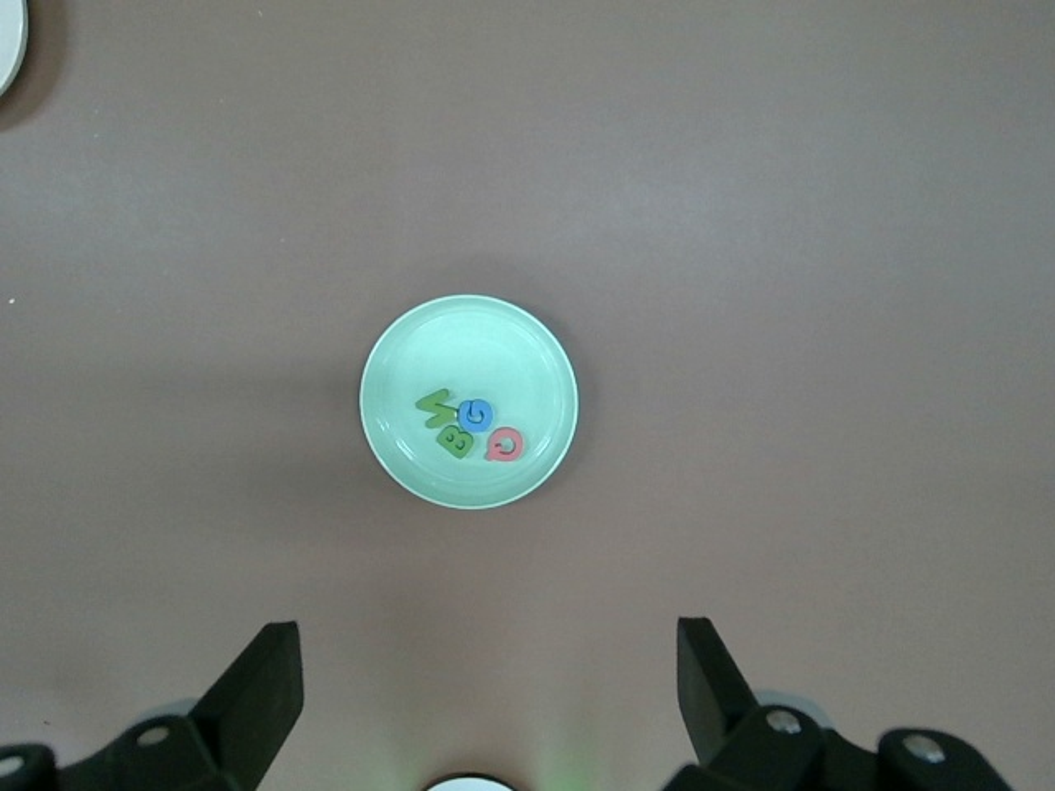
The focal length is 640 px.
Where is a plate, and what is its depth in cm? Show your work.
Location: (467, 394)
Opposite edges: (360, 402), (577, 402)
Apparent size = 577 - 360 = 217 px
Real size: about 19.8 cm
Distance = focal length * real size / apparent size = 640 * 19.8 / 217 = 58.4 cm
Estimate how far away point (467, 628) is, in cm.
64.9
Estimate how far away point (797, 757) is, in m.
0.095
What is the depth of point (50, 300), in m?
0.596
